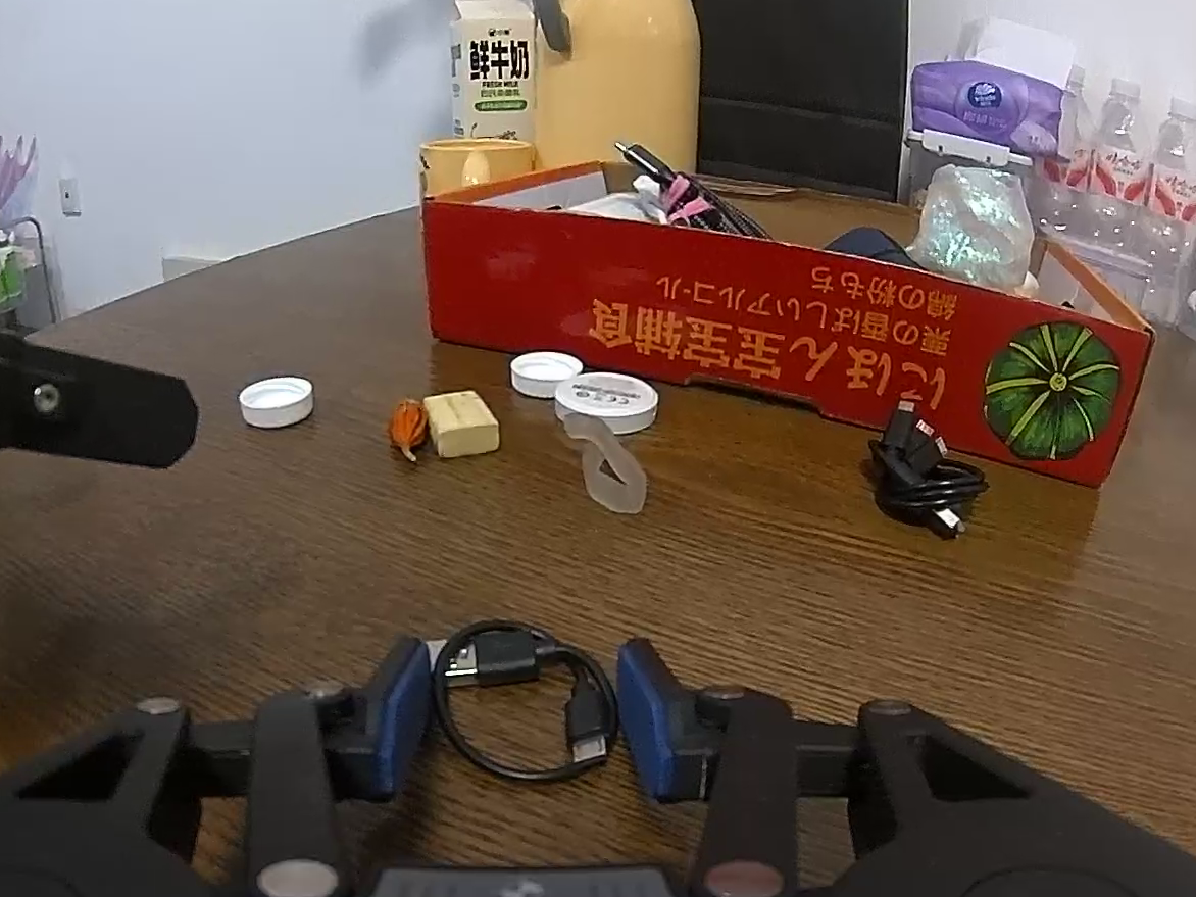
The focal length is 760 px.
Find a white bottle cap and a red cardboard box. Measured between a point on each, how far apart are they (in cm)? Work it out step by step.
White bottle cap: at (269, 403), depth ~ 29.5 cm
Red cardboard box: at (1035, 385), depth ~ 24.6 cm
Difference in the image plane ~ 30.2 cm
Depth difference = 29.5 - 24.6 = 4.9 cm
Total distance = sqrt(difference in the image plane**2 + depth difference**2) = sqrt(30.2**2 + 4.9**2) = 30.6 cm
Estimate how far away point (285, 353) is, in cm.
36.2
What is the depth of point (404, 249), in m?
0.557
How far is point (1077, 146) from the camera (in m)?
0.508
